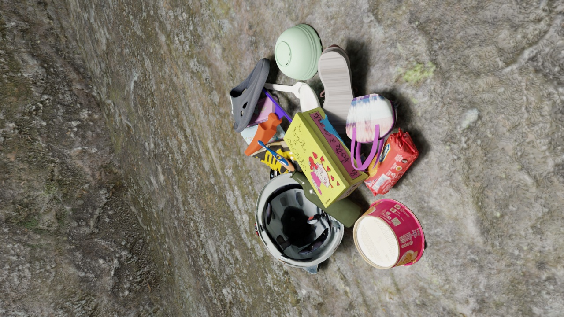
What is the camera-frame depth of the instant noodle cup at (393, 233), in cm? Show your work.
Edge pixels: (352, 233), (424, 234)
Physical span across the line of sight ~ 17.6 cm
Span in the image = sqrt((424 - 352)**2 + (234 - 233)**2) = 72 px
Focal length ~ 400 px
Distance from the camera = focal length * physical span / span in the image = 400 * 17.6 / 72 = 97.8 cm
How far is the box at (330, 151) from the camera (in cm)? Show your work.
Edge pixels: (295, 114), (348, 194)
Physical span across the line of sight ~ 24.0 cm
Span in the image = sqrt((348 - 295)**2 + (194 - 114)**2) = 96 px
Distance from the camera = focal length * physical span / span in the image = 400 * 24.0 / 96 = 100.0 cm
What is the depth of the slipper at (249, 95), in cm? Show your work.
Edge pixels: (264, 58), (236, 131)
Physical span across the line of sight ~ 24.6 cm
Span in the image = sqrt((264 - 236)**2 + (131 - 58)**2) = 78 px
Distance from the camera = focal length * physical span / span in the image = 400 * 24.6 / 78 = 126.2 cm
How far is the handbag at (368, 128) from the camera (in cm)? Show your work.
Edge pixels: (379, 94), (354, 169)
Physical span across the line of sight ~ 17.9 cm
Span in the image = sqrt((379 - 354)**2 + (169 - 94)**2) = 79 px
Distance from the camera = focal length * physical span / span in the image = 400 * 17.9 / 79 = 90.6 cm
